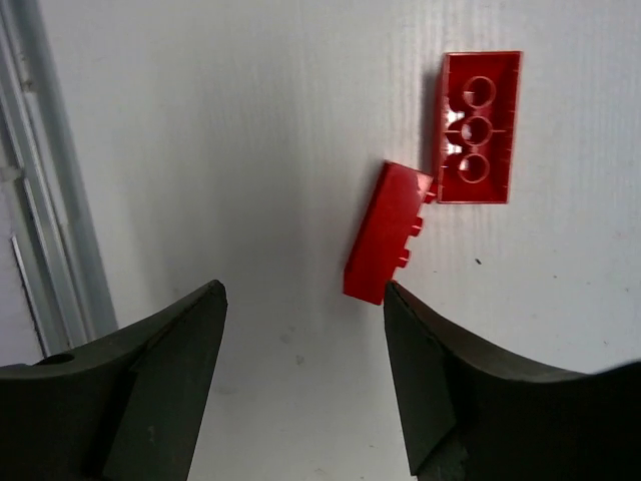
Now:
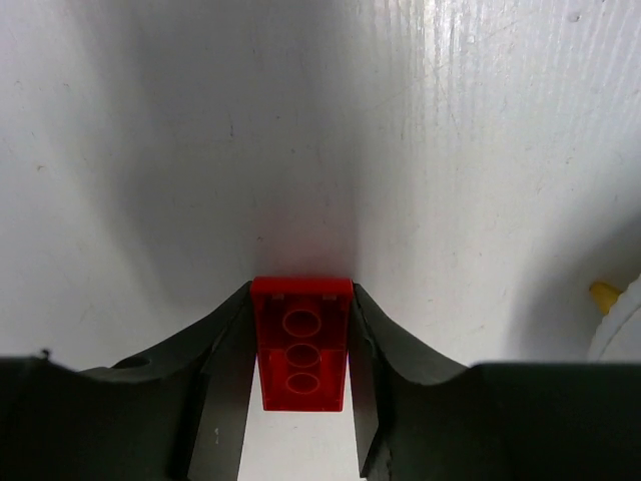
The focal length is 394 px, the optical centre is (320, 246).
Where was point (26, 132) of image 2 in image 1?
out of view
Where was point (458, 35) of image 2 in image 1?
out of view
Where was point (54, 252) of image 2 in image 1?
[289, 64]
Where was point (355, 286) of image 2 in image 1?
on the gripper
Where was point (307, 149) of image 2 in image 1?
out of view
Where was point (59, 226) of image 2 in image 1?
[302, 40]
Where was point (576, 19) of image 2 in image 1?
out of view
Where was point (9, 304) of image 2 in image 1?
[231, 120]
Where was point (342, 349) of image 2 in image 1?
moved
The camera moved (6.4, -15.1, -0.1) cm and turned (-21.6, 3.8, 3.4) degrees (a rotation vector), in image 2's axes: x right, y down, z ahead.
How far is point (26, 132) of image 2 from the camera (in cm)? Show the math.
In image 1: out of view, so can't triangulate
Depth by eye ≈ 11.6 cm
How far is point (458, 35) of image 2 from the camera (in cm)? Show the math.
In image 1: out of view, so can't triangulate
Depth by eye ≈ 10.2 cm
